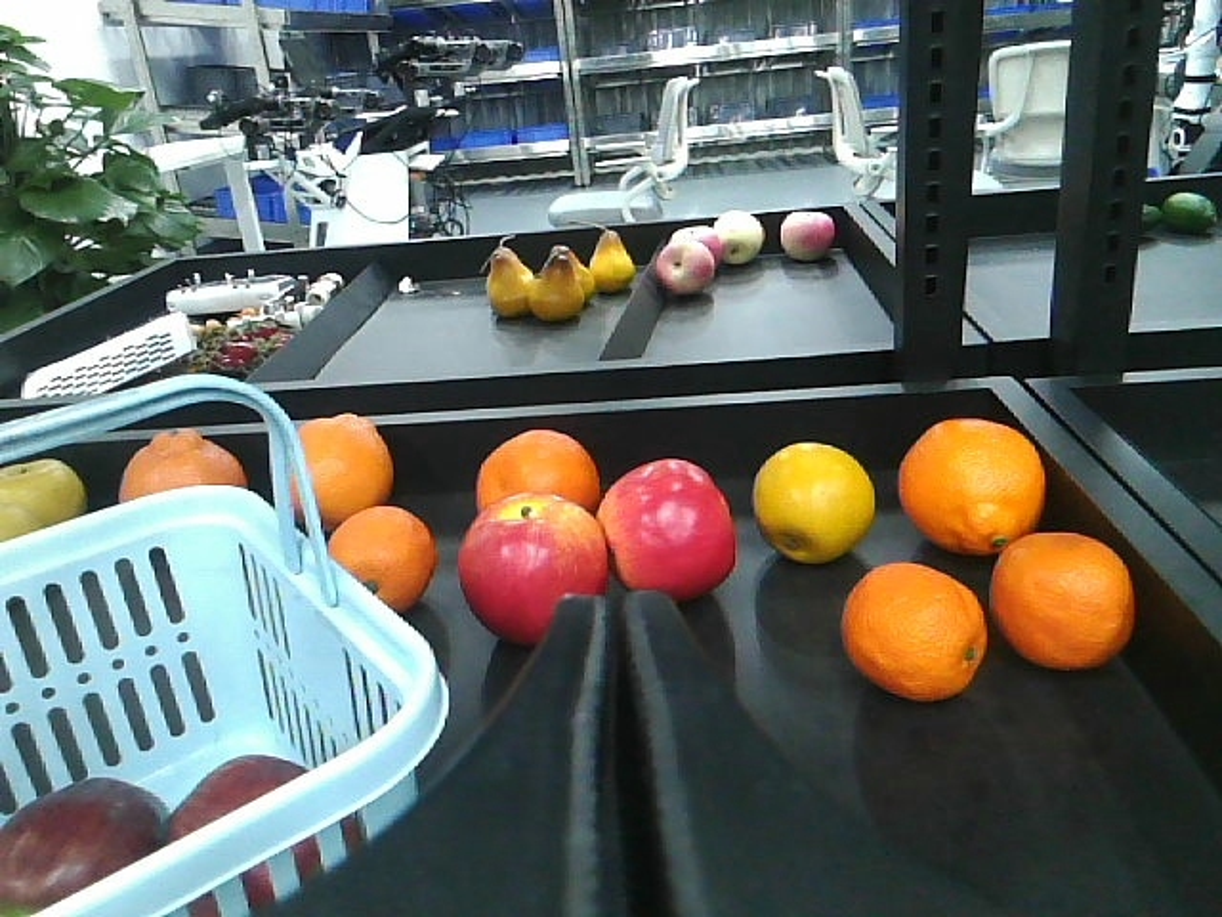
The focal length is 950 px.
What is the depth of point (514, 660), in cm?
60.2
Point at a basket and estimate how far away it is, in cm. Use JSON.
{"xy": [184, 635], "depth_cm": 52.5}
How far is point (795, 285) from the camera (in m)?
1.369
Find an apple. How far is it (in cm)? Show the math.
Position in the image: (531, 549)
Edges: (470, 605), (591, 515)
Size in the image = sqrt((591 - 470)^2 + (605 - 515)^2) = 151 px
Actual size: about 9.4 cm
Depth = focal length * actual size / size in the image = 950 * 9.4 / 151 = 59.1 cm
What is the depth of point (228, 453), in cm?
80.5
